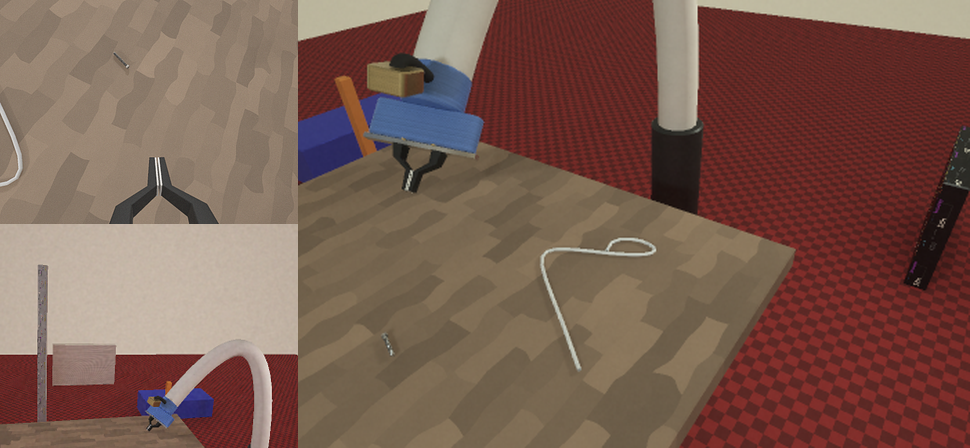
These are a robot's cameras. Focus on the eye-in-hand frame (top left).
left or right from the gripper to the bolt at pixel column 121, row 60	left
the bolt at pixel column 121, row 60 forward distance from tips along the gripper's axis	0.154 m
